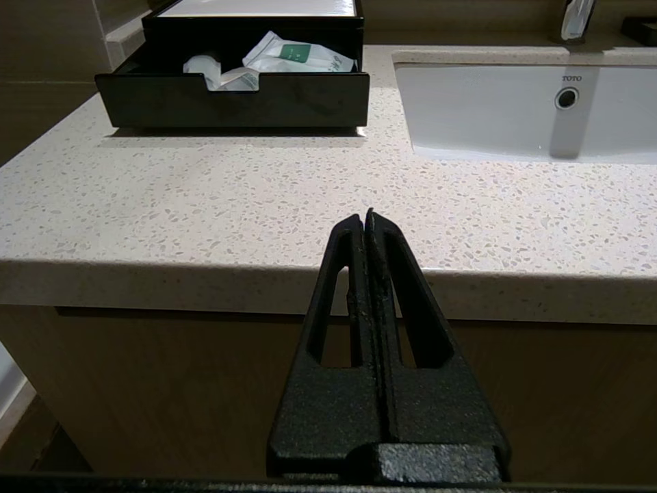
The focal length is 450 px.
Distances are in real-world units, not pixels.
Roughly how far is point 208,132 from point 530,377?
1.044 feet

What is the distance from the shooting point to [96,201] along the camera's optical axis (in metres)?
0.301

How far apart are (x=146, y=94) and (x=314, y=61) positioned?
0.484 feet

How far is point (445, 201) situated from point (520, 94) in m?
0.413

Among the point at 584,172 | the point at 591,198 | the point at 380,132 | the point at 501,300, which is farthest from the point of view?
the point at 380,132

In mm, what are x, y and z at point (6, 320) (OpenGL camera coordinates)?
(-223, -51, -303)

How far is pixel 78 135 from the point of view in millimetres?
380

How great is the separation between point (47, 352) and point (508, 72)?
0.615 metres

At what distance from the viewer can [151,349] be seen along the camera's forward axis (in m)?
0.311

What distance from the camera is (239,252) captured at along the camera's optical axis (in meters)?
0.255

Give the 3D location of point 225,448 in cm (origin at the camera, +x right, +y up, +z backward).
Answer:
(-9.4, -18.4, -40.1)

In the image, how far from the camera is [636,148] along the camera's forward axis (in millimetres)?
651

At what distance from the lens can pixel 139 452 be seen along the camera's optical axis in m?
0.419

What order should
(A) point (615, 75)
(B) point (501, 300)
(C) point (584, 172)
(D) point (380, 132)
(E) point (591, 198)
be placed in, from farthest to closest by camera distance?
(A) point (615, 75)
(D) point (380, 132)
(C) point (584, 172)
(E) point (591, 198)
(B) point (501, 300)

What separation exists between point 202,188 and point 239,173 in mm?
30

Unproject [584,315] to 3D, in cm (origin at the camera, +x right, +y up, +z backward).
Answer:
(14.8, -4.0, -25.6)

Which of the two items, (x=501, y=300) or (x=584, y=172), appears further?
(x=584, y=172)

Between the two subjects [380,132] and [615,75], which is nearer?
[380,132]

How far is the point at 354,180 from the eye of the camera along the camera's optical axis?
0.319 m

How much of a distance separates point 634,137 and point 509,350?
1.758ft

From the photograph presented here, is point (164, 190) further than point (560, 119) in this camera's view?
No

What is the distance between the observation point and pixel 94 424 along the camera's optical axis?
1.274 ft

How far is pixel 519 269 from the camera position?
0.242 metres
